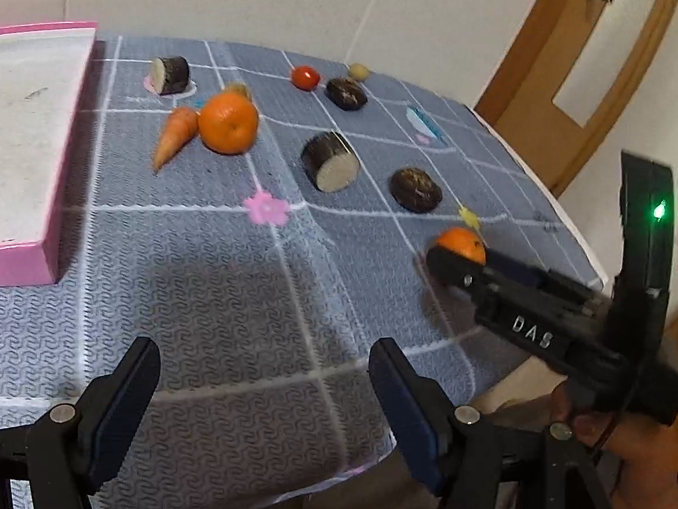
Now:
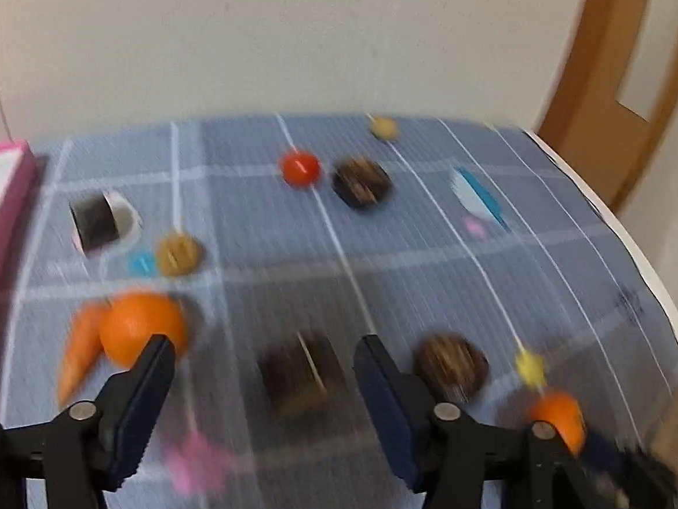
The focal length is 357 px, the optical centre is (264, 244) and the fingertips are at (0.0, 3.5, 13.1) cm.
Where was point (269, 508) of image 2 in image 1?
[322, 229]
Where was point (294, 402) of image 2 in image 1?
[330, 173]
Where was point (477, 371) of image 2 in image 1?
[436, 192]
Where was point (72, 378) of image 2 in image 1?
[170, 147]
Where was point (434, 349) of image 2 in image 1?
[407, 172]
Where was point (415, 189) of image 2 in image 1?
[381, 110]
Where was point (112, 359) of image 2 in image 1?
[206, 134]
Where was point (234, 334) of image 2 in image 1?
[279, 146]
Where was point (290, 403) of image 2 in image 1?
[326, 176]
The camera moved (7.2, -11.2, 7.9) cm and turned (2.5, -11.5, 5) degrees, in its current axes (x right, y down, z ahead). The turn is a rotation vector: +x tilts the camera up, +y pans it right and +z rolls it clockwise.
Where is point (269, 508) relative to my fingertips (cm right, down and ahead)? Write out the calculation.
Match in image 1: (322, 229)
Lens distortion: too large to triangulate
Estimated depth ≈ 12.2 cm
Right of the camera ≈ 0.2 cm
Down from the camera ≈ 11.3 cm
Offset = (right, down, depth) − fingertips = (0.2, 11.3, 12.2) − (0.0, 3.5, 13.1) = (0.2, 7.8, -0.9) cm
Would the fingertips close on that exact spot? no
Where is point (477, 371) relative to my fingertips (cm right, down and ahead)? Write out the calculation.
Match in image 1: (436, 192)
Lens distortion: too large to triangulate
Estimated depth ≈ 14.8 cm
Right of the camera ≈ 10.7 cm
Down from the camera ≈ 6.4 cm
Offset = (right, down, depth) − fingertips = (10.7, 6.4, 14.8) − (0.0, 3.5, 13.1) = (10.7, 2.9, 1.7) cm
Would the fingertips close on that exact spot? no
